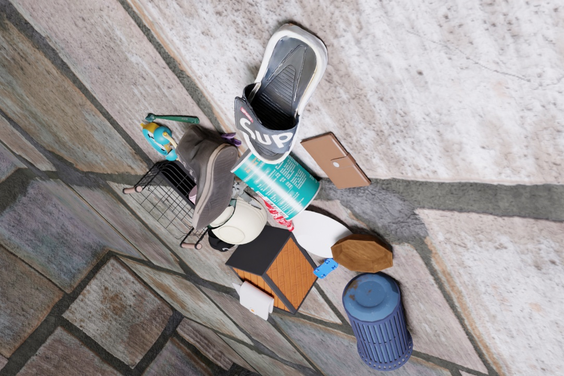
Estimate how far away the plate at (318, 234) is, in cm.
106.1
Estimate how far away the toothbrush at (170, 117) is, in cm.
107.7
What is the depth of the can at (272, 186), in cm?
91.2
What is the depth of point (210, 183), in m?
1.01
